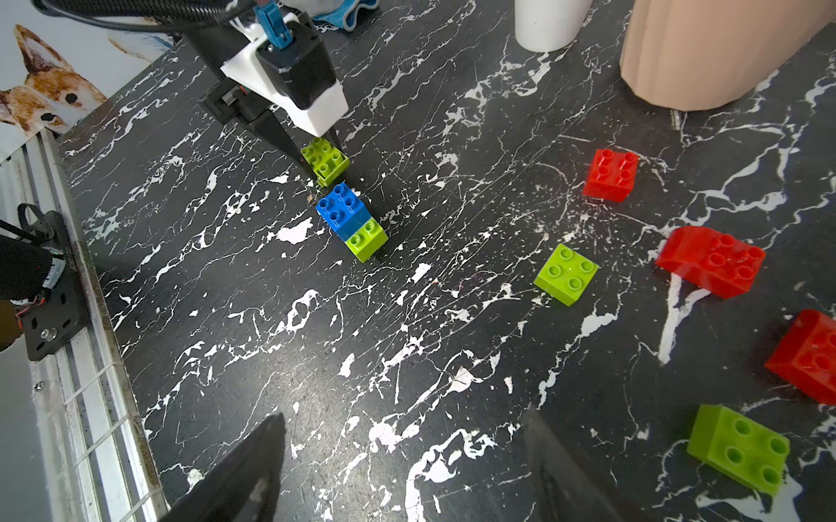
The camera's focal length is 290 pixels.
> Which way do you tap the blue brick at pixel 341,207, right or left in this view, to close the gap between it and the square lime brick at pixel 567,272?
right
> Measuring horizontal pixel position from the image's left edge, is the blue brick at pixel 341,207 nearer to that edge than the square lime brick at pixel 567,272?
yes
